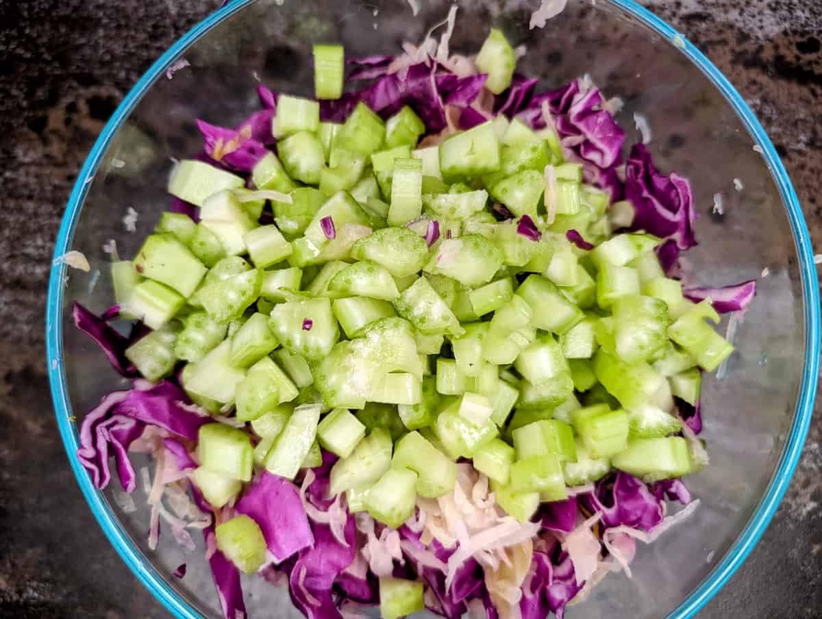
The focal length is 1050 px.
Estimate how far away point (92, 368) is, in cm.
30.7
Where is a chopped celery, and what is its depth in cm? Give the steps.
Location: (466, 259)
Opposite edges: (428, 261), (501, 259)
Size in the image = √((501 - 428)² + (261 - 259)²) = 73 px
Physical size ≈ 1.9 cm
Depth = focal length × physical size / size in the image = 1050 × 1.9 / 73 = 27.3 cm
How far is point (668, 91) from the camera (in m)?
0.320
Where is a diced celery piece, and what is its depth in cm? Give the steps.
Location: (655, 459)
Opposite edges: (611, 460), (690, 457)
Size in the image = √((690 - 611)² + (460 - 457)²) = 79 px
Physical size ≈ 2.2 cm
Depth = focal length × physical size / size in the image = 1050 × 2.2 / 79 = 29.2 cm
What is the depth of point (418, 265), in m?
0.270
